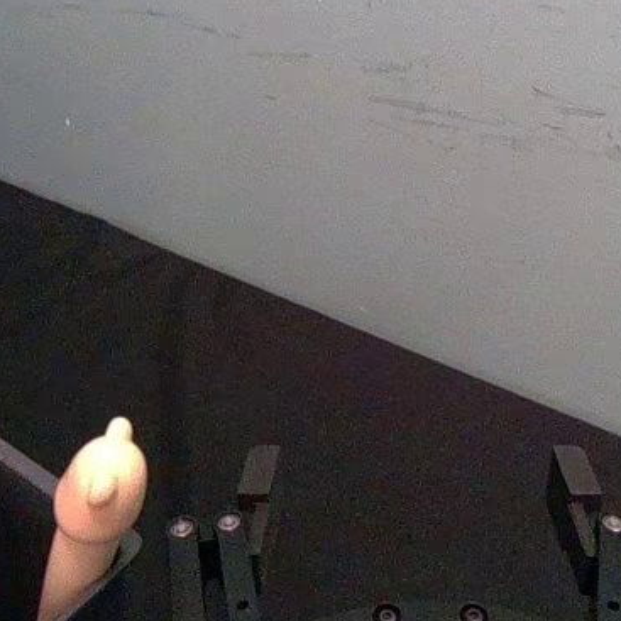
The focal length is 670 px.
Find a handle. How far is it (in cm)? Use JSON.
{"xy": [93, 522], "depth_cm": 13.0}
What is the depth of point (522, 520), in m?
0.33
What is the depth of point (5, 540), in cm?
18.7
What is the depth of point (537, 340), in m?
0.41
